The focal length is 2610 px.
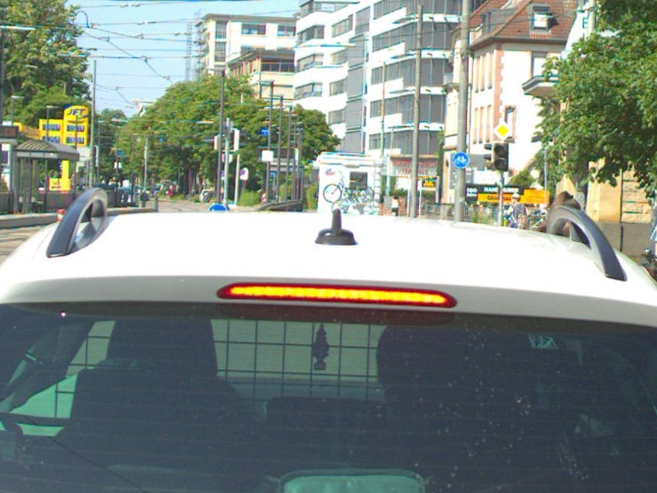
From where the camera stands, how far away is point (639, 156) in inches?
2086

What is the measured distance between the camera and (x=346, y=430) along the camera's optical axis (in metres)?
3.76

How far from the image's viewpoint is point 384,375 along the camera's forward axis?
12.2ft

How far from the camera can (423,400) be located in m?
3.81

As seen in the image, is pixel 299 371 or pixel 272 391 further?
pixel 299 371

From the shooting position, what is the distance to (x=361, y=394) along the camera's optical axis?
3.65 m

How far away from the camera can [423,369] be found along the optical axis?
151 inches

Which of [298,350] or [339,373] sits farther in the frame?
[298,350]

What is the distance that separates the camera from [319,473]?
3961mm

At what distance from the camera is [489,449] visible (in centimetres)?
375

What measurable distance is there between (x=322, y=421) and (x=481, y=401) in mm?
254

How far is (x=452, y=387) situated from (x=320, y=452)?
25cm

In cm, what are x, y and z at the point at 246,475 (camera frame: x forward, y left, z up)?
(379, 12, -33)

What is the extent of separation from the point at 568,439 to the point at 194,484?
21.9 inches

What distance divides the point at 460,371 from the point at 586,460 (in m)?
0.39

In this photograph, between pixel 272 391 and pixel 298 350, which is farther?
pixel 298 350

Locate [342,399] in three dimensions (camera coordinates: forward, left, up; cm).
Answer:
(377, -2, -22)

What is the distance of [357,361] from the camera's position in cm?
393

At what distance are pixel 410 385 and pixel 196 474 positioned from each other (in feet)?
1.10

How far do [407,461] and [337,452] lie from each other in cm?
24

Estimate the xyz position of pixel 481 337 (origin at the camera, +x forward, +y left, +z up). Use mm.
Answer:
(3905, -229, -136)
